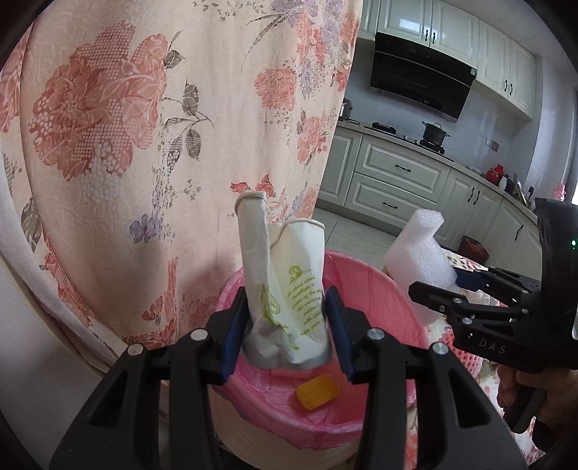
- the surface at (358, 106) depth: 72.0 inches.
- depth to the surface at (345, 350): 2.9 inches.
- the surface at (259, 241) or the surface at (382, 158) farther away: The surface at (382, 158).
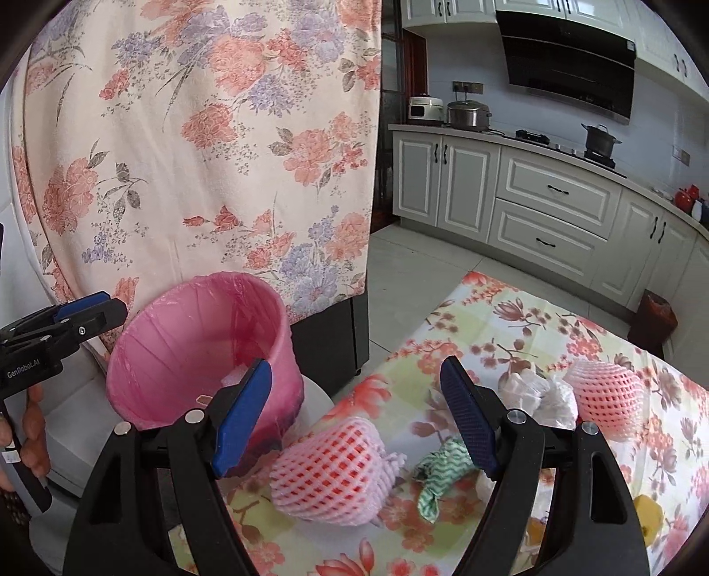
- the surface at (548, 320) depth: 13.4 inches.
- depth to the surface at (332, 465): 6.3 inches.
- the surface at (461, 90) or the surface at (348, 442) farther away: The surface at (461, 90).
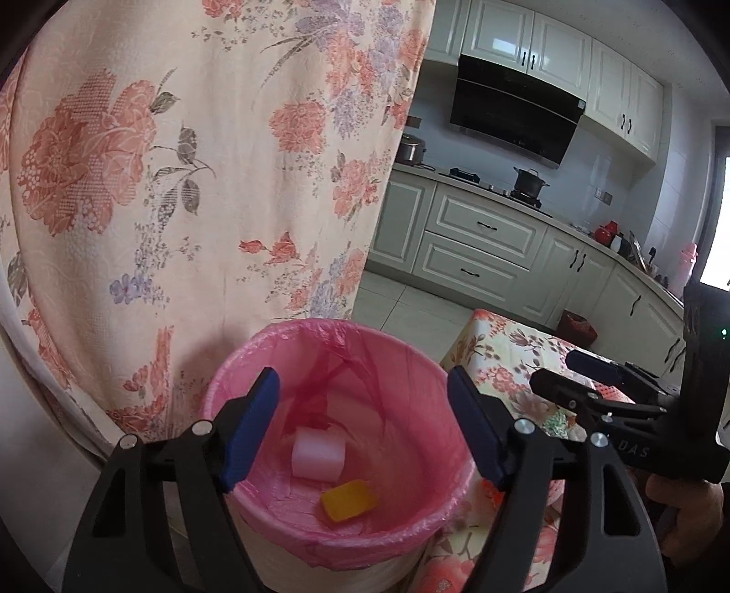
- the surface at (555, 269) depth: 59.2 inches.
- depth to the surface at (347, 437): 15.4 inches.
- the surface at (369, 154) or the surface at (213, 345) farther away: The surface at (369, 154).
